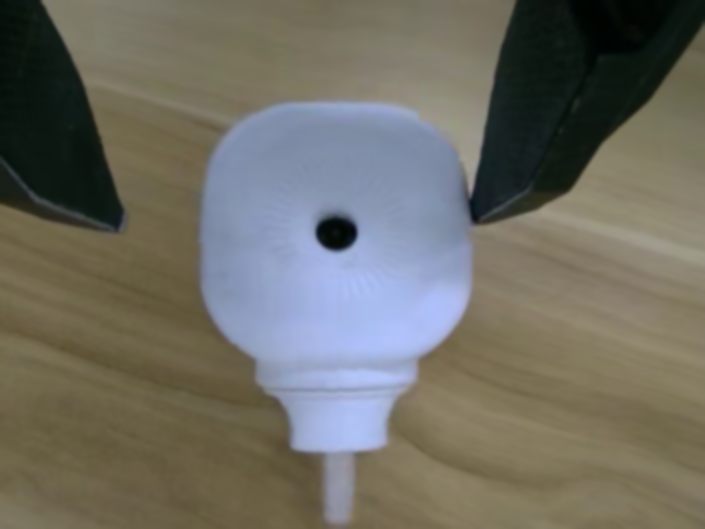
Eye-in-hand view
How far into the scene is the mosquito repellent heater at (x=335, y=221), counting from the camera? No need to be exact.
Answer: Approx. 94 millimeters.
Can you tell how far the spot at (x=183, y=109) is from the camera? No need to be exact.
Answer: Approx. 149 millimeters.
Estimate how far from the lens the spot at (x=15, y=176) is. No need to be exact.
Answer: Approx. 67 millimeters.
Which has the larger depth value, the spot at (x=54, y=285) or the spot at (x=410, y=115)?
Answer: The spot at (x=54, y=285).
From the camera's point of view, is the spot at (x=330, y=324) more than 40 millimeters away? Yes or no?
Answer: Yes.
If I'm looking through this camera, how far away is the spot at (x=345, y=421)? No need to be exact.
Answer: Approx. 95 millimeters.
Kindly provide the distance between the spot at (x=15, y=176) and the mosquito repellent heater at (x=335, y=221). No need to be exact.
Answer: Approx. 51 millimeters.
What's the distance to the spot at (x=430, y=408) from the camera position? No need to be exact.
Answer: Approx. 129 millimeters.
